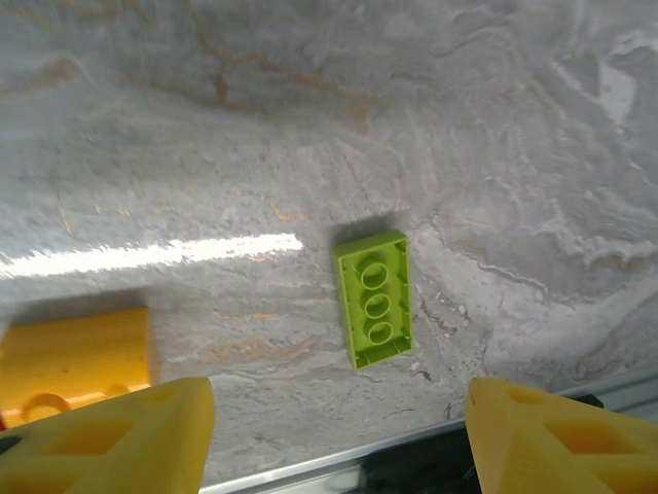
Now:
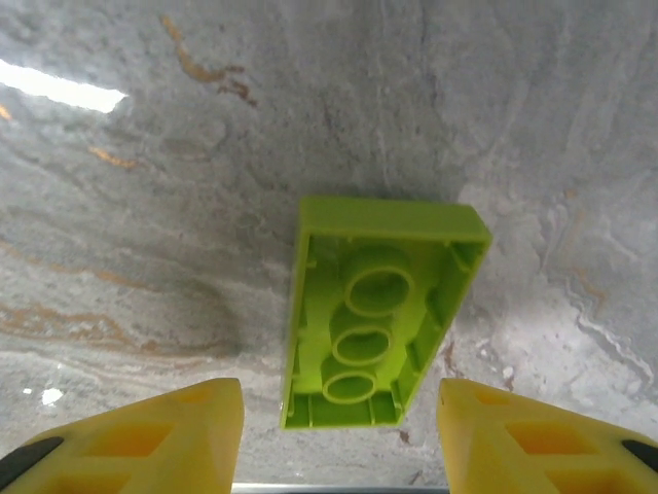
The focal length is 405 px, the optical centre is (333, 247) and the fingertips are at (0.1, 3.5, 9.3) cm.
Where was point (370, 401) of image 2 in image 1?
[394, 343]
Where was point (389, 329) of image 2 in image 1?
[386, 293]
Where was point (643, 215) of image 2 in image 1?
[475, 207]
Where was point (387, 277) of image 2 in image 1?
[376, 268]
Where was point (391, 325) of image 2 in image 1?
[386, 291]
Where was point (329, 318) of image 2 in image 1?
[359, 298]
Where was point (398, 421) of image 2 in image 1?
[411, 347]
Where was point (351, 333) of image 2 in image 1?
[370, 302]
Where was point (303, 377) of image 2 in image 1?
[357, 339]
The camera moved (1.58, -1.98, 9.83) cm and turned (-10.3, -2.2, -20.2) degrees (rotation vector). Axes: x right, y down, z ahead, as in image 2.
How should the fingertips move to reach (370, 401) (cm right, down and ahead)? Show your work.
In image 1: (394, 343)
Lens distortion: small
With the camera's turn undone = (394, 343) rotated by (10.3, 2.2, 20.2) degrees = (384, 288)
Shift in y = 288 - 401 = -113 px
Pixels from centre = 288 - 247 = 41 px
Depth = (focal length * move down - pixels from centre * move ahead) / shift = (405 * (-1.98) - 41 * 9.83) / (-113) = (-801.9 - 403.03) / (-113) = -1204.93 / (-113) = 10.7 cm
Right of the camera = (x - centre x) * depth / focal length = (370 - 333) * 10.7 / 405 = 1.0 cm
Down from the camera = (y - centre y) * depth / focal length = (401 - 247) * 10.7 / 405 = 4.1 cm
Offset = (right, down, depth) - fingertips = (1.0, 4.1, 10.7) - (0.1, 3.5, 9.3) = (0.9, 0.6, 1.4) cm
Would the fingertips close on that exact spot? maybe
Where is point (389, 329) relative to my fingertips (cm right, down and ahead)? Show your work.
In image 1: (386, 293)
Lens distortion: small
With the camera's turn undone = (386, 293) rotated by (10.3, 2.2, 20.2) degrees = (395, 240)
Shift in y = 240 - 329 = -89 px
Pixels from centre = 240 - 247 = -7 px
Depth = (focal length * move down - pixels from centre * move ahead) / shift = (405 * (-1.98) - (-7) * 9.83) / (-89) = (-801.9 - (-68.81)) / (-89) = -733.09 / (-89) = 8.2 cm
Right of the camera = (x - centre x) * depth / focal length = (389 - 333) * 8.2 / 405 = 1.1 cm
Down from the camera = (y - centre y) * depth / focal length = (329 - 247) * 8.2 / 405 = 1.7 cm
Offset = (right, down, depth) - fingertips = (1.1, 1.7, 8.2) - (0.1, 3.5, 9.3) = (1.0, -1.8, -1.1) cm
Would the fingertips close on that exact spot? no
